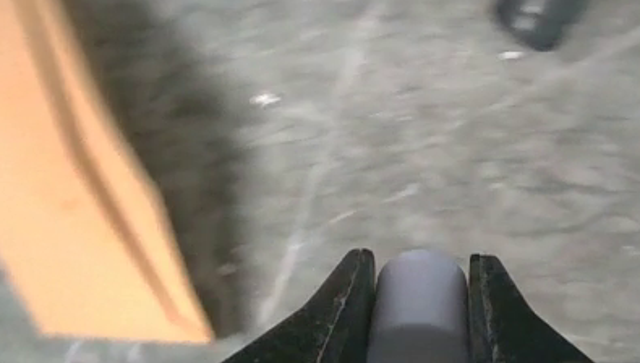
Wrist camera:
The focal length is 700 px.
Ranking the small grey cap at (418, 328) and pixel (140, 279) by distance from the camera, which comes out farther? pixel (140, 279)
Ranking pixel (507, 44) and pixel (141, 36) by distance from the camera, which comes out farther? pixel (141, 36)
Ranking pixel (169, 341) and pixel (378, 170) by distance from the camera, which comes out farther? pixel (169, 341)
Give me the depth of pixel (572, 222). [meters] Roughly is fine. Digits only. 0.25
